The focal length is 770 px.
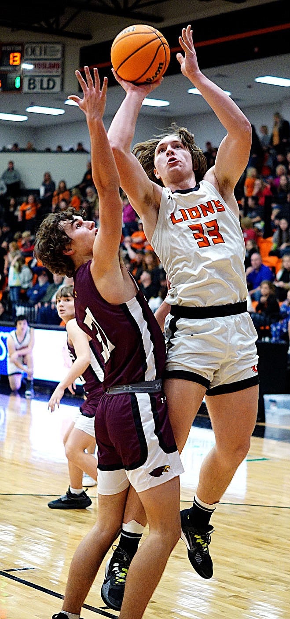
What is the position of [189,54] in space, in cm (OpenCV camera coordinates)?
(20, -113, 342)

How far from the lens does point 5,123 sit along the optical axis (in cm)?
2552

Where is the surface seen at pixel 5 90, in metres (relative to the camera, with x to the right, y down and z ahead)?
(-2.60, -4.08, 14.38)

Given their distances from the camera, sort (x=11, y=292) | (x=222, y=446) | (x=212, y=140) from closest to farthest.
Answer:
1. (x=222, y=446)
2. (x=11, y=292)
3. (x=212, y=140)

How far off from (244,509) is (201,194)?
3.14m

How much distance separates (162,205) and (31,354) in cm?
905

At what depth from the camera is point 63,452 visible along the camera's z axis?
25.3 feet

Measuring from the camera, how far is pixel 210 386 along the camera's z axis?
3.32 metres

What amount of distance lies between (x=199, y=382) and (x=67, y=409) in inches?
295

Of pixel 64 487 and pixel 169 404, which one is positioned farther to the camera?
pixel 64 487

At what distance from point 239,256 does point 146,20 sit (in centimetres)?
1424

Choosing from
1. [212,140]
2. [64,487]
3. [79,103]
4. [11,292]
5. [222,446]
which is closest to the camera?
[79,103]

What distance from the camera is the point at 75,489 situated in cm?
560

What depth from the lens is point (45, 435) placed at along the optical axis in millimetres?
8570

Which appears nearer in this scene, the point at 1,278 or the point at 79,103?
the point at 79,103

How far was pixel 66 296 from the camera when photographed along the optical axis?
5.90 meters

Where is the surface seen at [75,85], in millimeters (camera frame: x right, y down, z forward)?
(-1642, -5294, 18219)

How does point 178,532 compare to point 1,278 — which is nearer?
point 178,532

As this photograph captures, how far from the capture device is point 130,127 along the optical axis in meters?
3.11

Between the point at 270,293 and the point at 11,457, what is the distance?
5.05 m

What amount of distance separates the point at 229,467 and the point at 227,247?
100 cm

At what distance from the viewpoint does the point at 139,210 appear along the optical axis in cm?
347

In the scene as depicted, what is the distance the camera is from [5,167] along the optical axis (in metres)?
22.5
